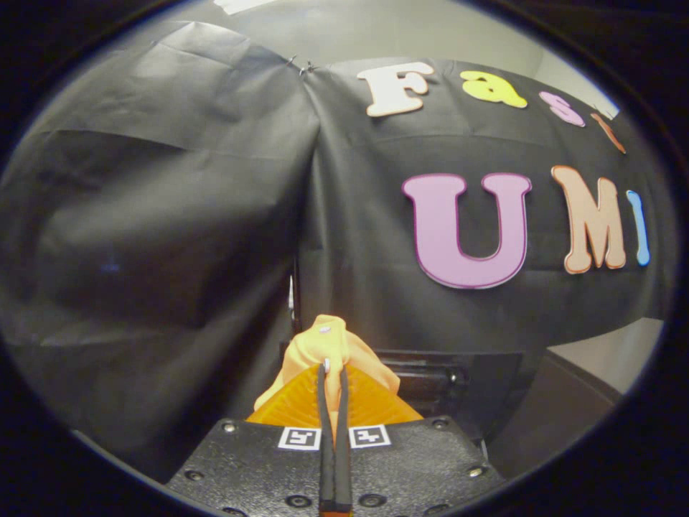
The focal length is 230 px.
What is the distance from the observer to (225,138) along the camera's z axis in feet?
1.248

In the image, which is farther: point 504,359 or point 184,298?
point 184,298

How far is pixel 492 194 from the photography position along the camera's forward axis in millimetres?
439

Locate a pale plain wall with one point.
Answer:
(619, 355)

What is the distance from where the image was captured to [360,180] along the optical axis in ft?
1.868

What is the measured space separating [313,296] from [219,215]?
270 millimetres

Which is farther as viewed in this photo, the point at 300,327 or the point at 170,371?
the point at 300,327

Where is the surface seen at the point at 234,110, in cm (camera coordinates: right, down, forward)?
(-25.1, -40.0, 39.8)

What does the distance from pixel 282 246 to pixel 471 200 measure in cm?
43.6

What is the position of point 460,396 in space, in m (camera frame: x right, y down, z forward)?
(0.158, 0.208, 0.234)

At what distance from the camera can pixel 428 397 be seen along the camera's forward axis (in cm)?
23.8

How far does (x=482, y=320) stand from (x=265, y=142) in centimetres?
67.0

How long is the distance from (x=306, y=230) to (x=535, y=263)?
53.1 centimetres

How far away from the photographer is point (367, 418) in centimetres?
7.3

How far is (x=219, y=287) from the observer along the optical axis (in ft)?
1.207

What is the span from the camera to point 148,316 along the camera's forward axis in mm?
261

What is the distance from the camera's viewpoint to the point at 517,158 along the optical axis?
404 millimetres

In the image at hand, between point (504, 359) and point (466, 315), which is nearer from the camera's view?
point (504, 359)
